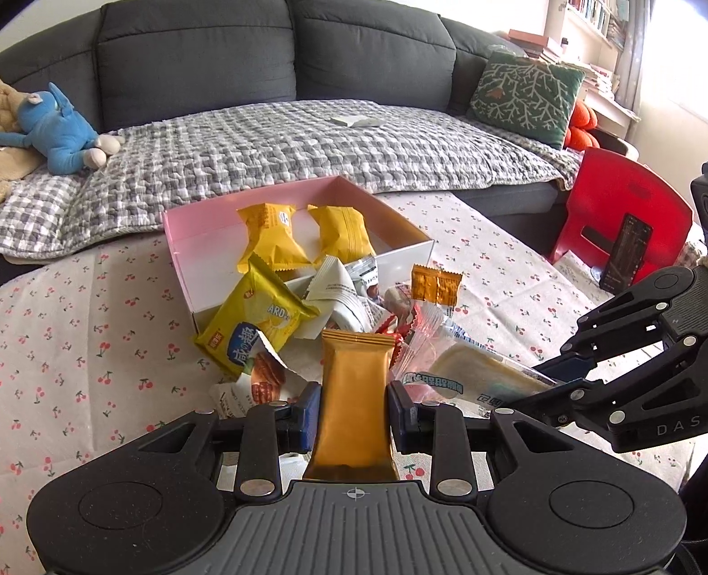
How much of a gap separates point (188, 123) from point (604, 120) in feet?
7.33

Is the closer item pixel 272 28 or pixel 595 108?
pixel 272 28

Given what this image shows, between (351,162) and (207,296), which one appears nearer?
(207,296)

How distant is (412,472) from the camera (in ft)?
0.66

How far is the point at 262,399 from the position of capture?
0.19 meters

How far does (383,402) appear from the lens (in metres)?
0.13

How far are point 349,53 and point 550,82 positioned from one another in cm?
69.4

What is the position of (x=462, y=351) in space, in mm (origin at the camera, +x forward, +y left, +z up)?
(145, -49, -28)

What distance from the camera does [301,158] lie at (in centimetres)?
48.1

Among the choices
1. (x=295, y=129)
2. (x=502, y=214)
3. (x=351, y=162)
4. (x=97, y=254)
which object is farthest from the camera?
(x=502, y=214)

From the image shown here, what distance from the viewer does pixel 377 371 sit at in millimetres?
147

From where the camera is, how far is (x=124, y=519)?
0.04m

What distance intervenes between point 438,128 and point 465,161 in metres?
0.18

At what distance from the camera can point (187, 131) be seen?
60.2cm

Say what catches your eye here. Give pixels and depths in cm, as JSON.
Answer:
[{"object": "long gold foil snack packet", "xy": [354, 398], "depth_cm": 13.7}, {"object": "cherry-print tablecloth", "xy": [85, 348], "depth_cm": 24.4}]

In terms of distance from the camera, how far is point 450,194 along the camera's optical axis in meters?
0.59

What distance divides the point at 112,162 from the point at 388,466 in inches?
25.43

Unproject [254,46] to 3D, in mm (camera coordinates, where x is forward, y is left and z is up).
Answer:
(733, 277, 678)
